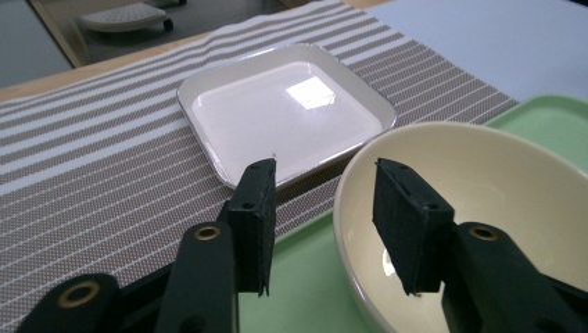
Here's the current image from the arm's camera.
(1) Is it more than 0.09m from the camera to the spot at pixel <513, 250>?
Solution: no
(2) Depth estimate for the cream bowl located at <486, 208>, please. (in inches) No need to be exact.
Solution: 7in
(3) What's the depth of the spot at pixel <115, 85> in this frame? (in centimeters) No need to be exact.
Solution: 30cm
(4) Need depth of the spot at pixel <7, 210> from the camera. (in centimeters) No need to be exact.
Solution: 21cm
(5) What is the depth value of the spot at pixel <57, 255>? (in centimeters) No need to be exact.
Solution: 19cm
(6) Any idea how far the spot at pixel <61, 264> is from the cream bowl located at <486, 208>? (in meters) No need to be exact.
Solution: 0.25m
